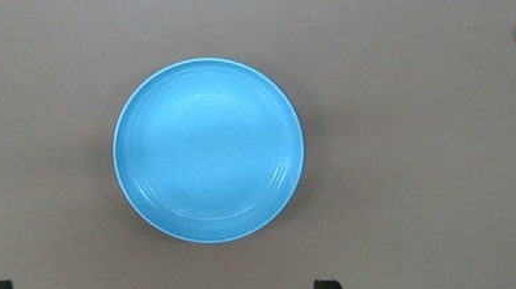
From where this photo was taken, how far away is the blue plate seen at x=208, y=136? 54.5 cm
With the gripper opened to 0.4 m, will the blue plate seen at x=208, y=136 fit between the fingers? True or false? true
